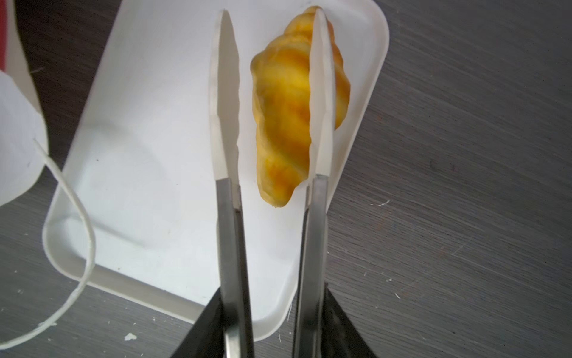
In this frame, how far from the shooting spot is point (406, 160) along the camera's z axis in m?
0.197

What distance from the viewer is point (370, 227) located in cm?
19.8

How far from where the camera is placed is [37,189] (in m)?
0.181

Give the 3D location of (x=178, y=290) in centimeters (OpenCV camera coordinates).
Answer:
(-8.9, 9.6, 18.9)

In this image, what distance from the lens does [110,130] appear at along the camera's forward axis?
0.587 feet

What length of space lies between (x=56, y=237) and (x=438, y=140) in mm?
364

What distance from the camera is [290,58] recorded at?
0.425ft

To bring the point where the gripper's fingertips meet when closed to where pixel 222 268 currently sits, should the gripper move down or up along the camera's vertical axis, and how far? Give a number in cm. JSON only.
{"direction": "up", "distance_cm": 2.1}

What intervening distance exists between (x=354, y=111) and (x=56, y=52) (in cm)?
27.0

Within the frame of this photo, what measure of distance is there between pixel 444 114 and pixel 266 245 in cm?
21.2

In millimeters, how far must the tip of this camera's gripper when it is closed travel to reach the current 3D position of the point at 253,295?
113

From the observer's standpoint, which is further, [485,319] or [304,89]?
[485,319]

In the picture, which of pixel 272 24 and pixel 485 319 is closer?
pixel 272 24

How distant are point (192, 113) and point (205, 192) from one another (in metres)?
0.068

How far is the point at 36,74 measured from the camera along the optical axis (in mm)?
176

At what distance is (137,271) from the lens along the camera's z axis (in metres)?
0.187

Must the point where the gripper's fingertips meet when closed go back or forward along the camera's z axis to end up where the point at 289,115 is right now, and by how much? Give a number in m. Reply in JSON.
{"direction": "forward", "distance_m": 0.035}

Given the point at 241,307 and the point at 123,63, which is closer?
the point at 241,307

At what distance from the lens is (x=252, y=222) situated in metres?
0.189

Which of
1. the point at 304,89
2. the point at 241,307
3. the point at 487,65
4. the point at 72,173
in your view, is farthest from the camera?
the point at 487,65

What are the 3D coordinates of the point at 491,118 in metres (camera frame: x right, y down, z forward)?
(0.217, -0.058, 0.199)

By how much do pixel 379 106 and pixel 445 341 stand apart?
0.772 feet

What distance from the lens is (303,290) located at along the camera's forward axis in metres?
0.075

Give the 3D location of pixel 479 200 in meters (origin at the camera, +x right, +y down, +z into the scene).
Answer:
(0.208, 0.019, 0.202)

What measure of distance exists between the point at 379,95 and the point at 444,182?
4.09 inches

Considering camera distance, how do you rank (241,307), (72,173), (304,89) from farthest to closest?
(72,173), (304,89), (241,307)

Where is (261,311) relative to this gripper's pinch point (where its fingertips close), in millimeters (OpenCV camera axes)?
(-10, 68, 99)
